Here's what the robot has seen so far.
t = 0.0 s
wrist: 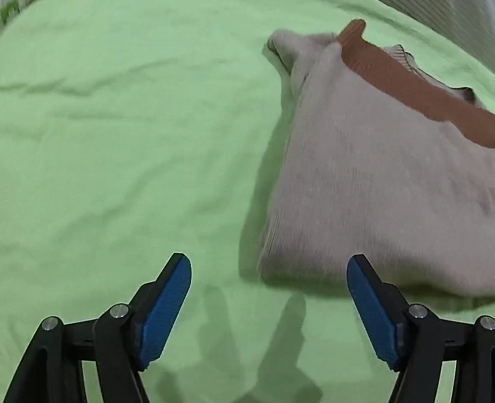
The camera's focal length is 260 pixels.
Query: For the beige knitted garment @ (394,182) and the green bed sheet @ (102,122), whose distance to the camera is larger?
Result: green bed sheet
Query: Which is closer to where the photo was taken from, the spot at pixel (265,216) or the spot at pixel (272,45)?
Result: spot at pixel (265,216)
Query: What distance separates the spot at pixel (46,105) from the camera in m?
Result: 0.191
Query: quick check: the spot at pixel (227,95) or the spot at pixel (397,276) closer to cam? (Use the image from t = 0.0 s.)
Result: spot at pixel (397,276)
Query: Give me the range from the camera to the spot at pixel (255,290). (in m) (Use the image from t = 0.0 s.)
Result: 0.169
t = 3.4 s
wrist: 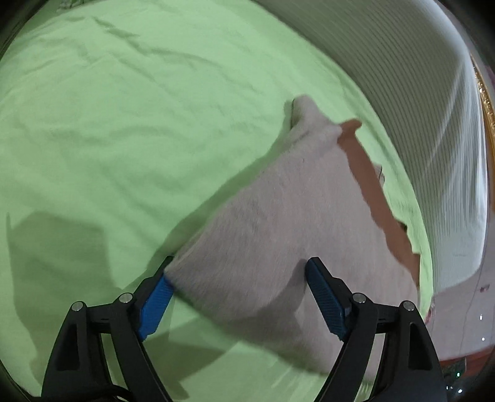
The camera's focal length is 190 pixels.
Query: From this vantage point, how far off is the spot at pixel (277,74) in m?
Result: 0.197
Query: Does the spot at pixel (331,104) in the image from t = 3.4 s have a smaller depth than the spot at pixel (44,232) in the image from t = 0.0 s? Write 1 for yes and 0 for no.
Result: 0
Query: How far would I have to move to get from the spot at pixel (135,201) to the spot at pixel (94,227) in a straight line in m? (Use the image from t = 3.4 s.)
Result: 0.029
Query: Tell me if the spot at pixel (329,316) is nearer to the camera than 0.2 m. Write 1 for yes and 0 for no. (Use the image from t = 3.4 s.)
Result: 1
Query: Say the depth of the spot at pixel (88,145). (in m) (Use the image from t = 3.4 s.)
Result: 0.083
